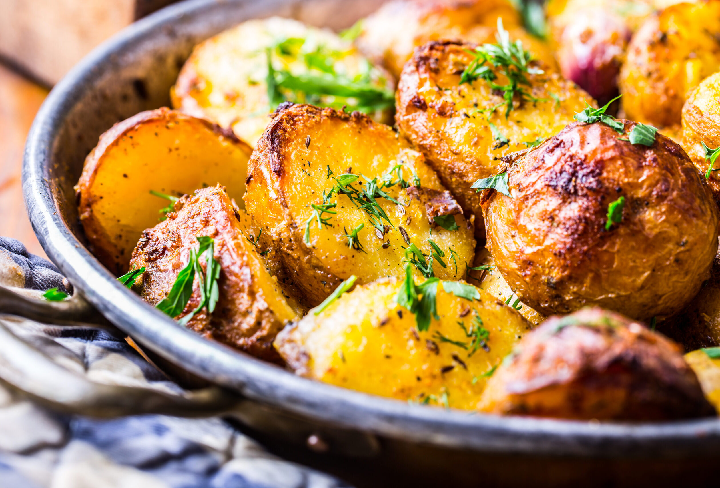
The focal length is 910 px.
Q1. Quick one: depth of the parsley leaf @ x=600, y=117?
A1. About 21.9 cm.

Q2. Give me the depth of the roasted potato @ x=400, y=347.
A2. About 20.3 cm.

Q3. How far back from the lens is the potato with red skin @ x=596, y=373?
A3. About 17.1 cm.

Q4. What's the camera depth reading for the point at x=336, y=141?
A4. About 24.0 cm.

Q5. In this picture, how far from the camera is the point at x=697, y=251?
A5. About 20.8 cm.

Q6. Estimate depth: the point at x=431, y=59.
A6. About 25.5 cm.

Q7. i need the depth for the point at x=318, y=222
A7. About 22.3 cm.

